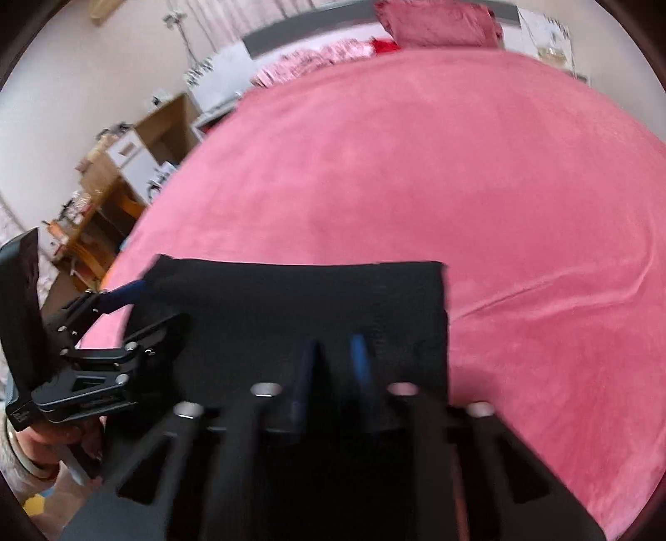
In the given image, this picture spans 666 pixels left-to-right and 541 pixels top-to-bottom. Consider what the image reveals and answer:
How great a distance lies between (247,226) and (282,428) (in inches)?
10.14

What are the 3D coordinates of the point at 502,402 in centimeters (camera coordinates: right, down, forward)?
(10.3, 7.5, 11.8)

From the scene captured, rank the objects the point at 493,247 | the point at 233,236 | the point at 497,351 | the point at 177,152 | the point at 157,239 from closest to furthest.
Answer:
the point at 497,351
the point at 493,247
the point at 233,236
the point at 157,239
the point at 177,152

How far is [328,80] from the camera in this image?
2.196 feet

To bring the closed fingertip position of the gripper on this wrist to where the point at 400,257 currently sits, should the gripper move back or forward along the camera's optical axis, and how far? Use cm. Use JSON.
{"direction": "forward", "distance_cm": 6.4}

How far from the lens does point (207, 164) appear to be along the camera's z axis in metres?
0.478

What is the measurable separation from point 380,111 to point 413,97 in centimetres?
9.6

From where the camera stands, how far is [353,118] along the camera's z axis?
1.227ft

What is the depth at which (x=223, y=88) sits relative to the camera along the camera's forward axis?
131.4 centimetres

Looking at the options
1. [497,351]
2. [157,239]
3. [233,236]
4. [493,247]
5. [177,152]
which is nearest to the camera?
[497,351]

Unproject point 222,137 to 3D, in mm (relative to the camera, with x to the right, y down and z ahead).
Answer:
(-308, -391, 584)

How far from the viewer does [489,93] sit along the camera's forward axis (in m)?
0.342

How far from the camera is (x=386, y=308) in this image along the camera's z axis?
0.462 ft

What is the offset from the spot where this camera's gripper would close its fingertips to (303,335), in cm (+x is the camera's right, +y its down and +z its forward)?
(-1.9, -0.3, 2.2)

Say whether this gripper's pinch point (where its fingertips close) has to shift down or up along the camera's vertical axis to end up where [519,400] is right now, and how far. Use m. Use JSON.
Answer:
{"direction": "down", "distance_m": 0.038}

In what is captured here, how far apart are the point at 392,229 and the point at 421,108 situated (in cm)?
29.1

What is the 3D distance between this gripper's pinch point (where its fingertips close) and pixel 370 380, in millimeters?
51

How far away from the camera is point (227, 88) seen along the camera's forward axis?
4.342ft

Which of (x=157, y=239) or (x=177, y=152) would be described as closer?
(x=157, y=239)

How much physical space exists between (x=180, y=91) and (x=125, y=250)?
188.3 cm

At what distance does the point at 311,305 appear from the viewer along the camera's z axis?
0.519ft

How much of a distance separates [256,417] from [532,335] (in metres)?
0.170

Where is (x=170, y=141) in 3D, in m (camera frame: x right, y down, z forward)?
(-1.485, -1.252, 1.734)

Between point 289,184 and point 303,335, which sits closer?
point 303,335

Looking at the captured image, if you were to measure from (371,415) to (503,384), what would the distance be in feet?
0.373

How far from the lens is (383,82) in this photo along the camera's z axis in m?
0.491

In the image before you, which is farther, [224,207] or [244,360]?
[224,207]
